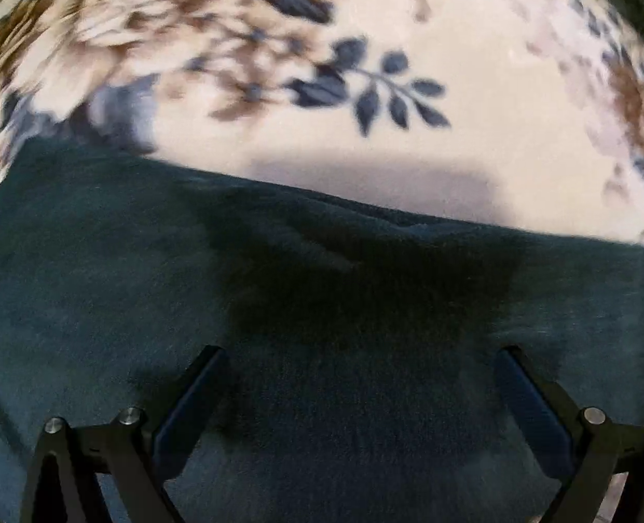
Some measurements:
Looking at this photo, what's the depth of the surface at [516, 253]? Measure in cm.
~11.8 cm

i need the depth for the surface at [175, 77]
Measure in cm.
~11.5 cm

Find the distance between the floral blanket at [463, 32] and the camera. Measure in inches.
~5.0 in

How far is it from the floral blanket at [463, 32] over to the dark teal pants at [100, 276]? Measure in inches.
~8.4 in

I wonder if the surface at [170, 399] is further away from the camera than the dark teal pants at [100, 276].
No

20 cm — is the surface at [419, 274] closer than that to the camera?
Yes

